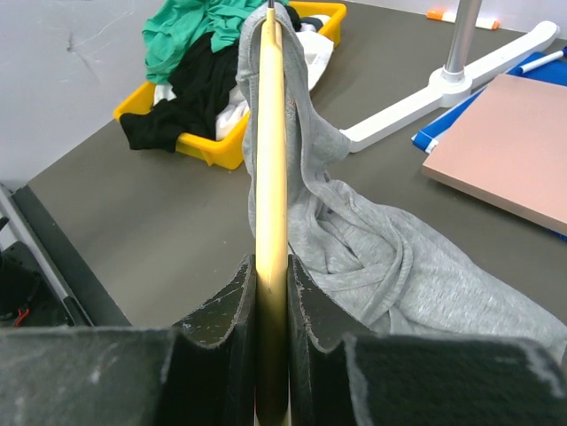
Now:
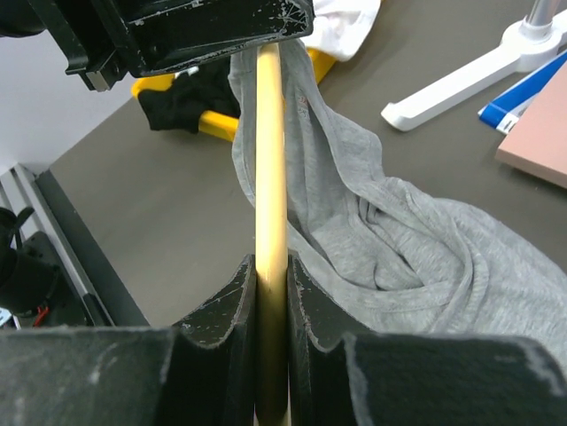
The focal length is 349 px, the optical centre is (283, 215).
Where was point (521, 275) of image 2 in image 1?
[436, 259]
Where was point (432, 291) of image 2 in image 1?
[371, 271]
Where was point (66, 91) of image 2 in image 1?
[47, 113]
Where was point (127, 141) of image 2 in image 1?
[106, 160]
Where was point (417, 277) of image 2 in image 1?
[359, 261]
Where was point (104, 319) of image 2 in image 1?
[85, 320]
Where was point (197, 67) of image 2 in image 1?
[175, 95]
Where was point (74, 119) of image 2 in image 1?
[52, 139]
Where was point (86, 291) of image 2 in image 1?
[66, 295]
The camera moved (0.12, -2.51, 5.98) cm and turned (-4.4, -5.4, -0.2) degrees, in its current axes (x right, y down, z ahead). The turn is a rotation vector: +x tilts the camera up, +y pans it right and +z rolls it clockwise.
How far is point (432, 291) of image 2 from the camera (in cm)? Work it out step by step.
Match in image 1: (371, 271)
Lens distortion: small
With the camera's turn undone = (371, 271) rotated by (4.4, 5.4, 0.2) degrees = (406, 245)
Shift in y = 245 - 291 = -46 px
Pixels from centre = 245 - 215 = 30 px
Depth = (focal length * move down - pixels from centre * move ahead) / shift = (349 * (-2.51) - 30 * 5.98) / (-46) = (-875.99 - 179.4) / (-46) = -1055.39 / (-46) = 22.9 cm
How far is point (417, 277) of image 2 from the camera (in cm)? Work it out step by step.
Match in image 1: (359, 261)
Lens distortion: small
With the camera's turn undone = (359, 261) rotated by (4.4, 5.4, 0.2) degrees = (393, 235)
Shift in y = 235 - 277 = -42 px
Pixels from centre = 235 - 215 = 20 px
Depth = (focal length * move down - pixels from centre * move ahead) / shift = (349 * (-2.51) - 20 * 5.98) / (-42) = (-875.99 - 119.6) / (-42) = -995.59 / (-42) = 23.7 cm
